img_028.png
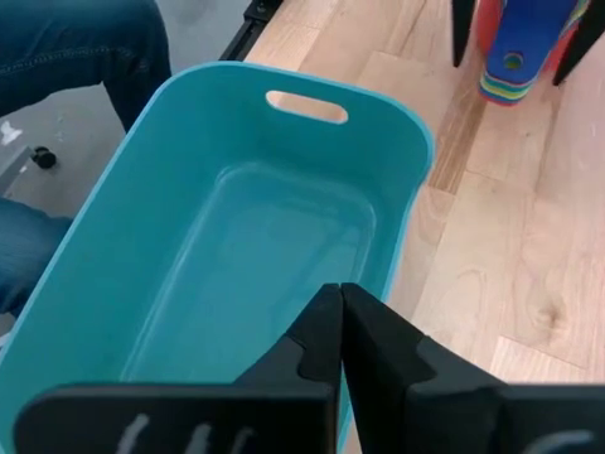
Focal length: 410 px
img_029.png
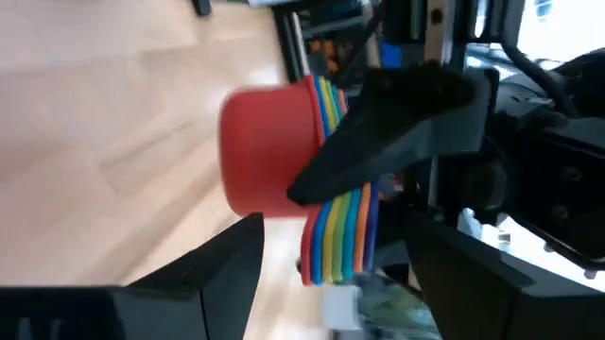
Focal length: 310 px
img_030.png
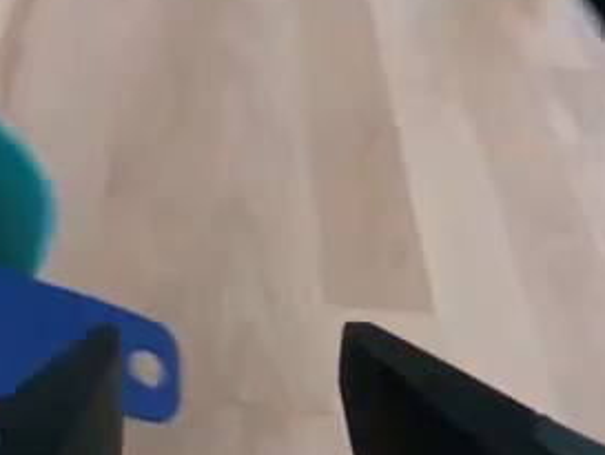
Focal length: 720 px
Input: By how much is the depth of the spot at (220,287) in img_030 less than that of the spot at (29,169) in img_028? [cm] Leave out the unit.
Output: 102.0
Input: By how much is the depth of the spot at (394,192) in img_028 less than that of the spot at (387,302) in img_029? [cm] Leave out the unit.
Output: 39.2
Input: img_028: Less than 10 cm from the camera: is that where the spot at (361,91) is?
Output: No
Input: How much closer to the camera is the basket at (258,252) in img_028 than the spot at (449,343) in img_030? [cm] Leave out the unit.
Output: 4.8
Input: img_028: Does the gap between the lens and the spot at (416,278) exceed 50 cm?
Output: No
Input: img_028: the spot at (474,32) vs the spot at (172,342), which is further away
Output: spot at (474,32)
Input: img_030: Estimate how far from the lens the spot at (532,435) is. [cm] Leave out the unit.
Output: 7.5
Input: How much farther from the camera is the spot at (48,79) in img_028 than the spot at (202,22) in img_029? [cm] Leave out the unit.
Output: 27.2
